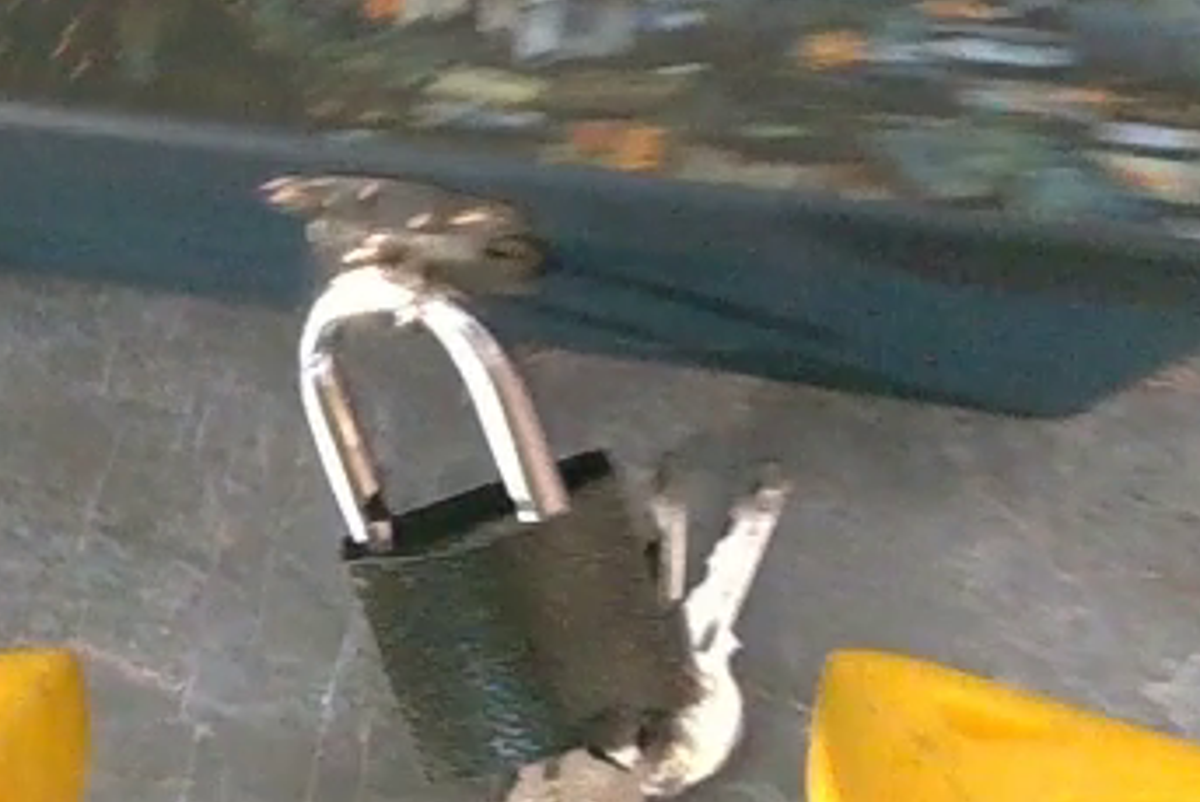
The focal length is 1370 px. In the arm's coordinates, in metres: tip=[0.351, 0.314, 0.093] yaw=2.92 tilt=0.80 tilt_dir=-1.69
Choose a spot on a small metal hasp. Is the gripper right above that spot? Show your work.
Small metal hasp: at (477, 246)
Where the gripper would land: (508, 708)
Error right in the image ≈ 0.000 m
Error up in the image ≈ 0.040 m
Image right, in the arm's axes = (cos(yaw), sin(yaw)) = (cos(2.92), sin(2.92)) = (-0.976, 0.220)
Image up, in the arm's axes = (-sin(yaw), cos(yaw)) = (-0.220, -0.976)
Move = error right × image right + error up × image up = 0.000 × (-0.976, 0.220) + 0.040 × (-0.220, -0.976) = (-0.009, -0.039) m
Goal = tip + move = (0.351, 0.314) + (-0.009, -0.039) = (0.342, 0.275) m
Distance to move = √((-0.009)² + (-0.039)²) = 0.040 m
Lined up (within 0.02 m)? 0.040 ≥ 0.02, so no
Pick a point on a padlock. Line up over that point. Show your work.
Padlock: at (530, 635)
Where the gripper would land: (508, 708)
Error right in the image ≈ 0.002 m
Error up in the image ≈ 0.008 m
Image right, in the arm's axes = (cos(yaw), sin(yaw)) = (cos(2.92), sin(2.92)) = (-0.976, 0.220)
Image up, in the arm's axes = (-sin(yaw), cos(yaw)) = (-0.220, -0.976)
Move = error right × image right + error up × image up = 0.002 × (-0.976, 0.220) + 0.008 × (-0.220, -0.976) = (-0.004, -0.007) m
Goal = tip + move = (0.351, 0.314) + (-0.004, -0.007) = (0.347, 0.307) m
Distance to move = √((-0.004)² + (-0.007)²) = 0.008 m
Already lined up (within 0.02 m)? 0.008 < 0.02, so yes
